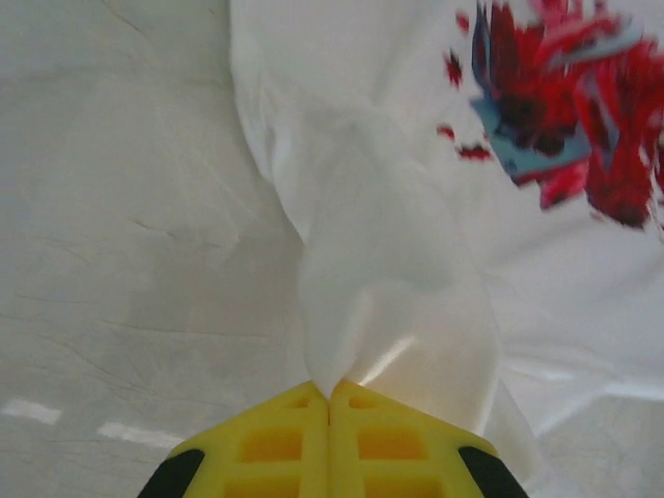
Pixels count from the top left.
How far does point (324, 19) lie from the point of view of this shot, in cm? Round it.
About 25 cm.
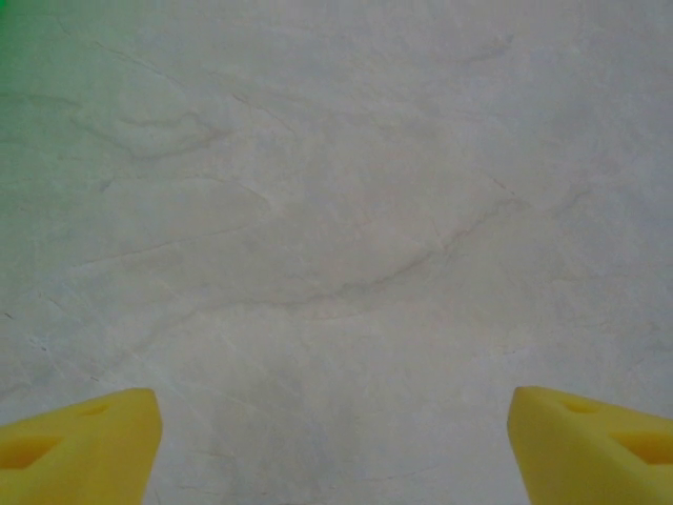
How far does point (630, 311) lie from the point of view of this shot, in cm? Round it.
About 27 cm.
